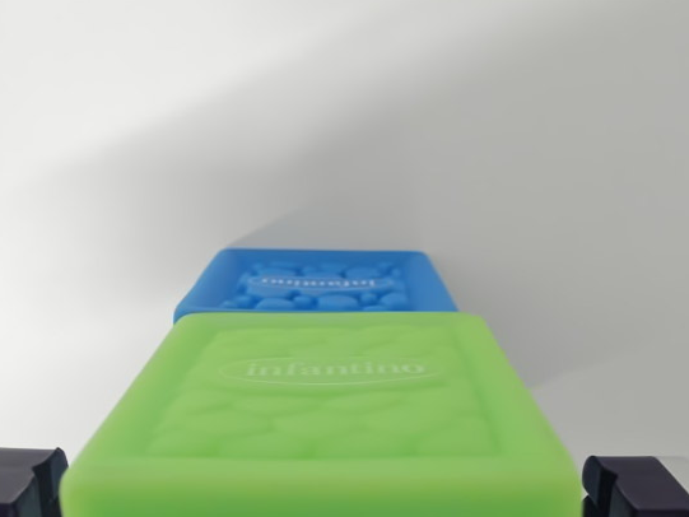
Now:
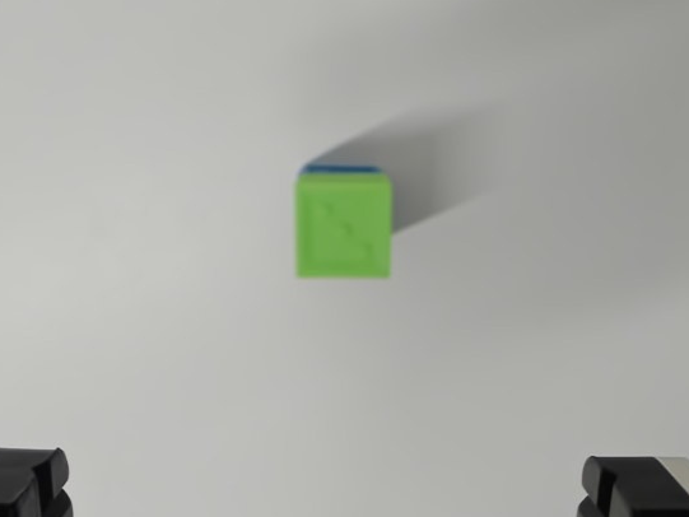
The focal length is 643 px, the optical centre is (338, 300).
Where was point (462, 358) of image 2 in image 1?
out of view
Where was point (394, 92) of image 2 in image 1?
[474, 42]
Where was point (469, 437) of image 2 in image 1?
out of view
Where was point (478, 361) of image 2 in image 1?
out of view
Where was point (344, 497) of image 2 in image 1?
out of view
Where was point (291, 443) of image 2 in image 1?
out of view
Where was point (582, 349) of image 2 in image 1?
out of view
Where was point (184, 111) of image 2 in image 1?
out of view
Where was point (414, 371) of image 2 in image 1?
out of view
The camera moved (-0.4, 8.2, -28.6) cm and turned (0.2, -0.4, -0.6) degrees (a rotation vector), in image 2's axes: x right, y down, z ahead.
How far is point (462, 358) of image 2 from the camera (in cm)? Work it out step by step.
Match in image 1: out of view, so can't triangulate
Estimated depth ≈ 49.0 cm
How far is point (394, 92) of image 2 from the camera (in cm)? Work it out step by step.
Match in image 1: (474, 42)
Lens distortion: small
Without the rotation = (474, 42) rotated by (-0.2, 0.4, 0.6) degrees = (481, 46)
Disparity in x = 481 - 394 = 87 px
Pixels from centre = 481 - 338 = 143 px
Depth = (focal length · move right - pixels from centre · move ahead) / disparity = (643 · (-0.4) - 143 · (-28.6)) / 87 = (-257.2 - (-4089.8)) / 87 = 3832.6 / 87 = 44.1 cm
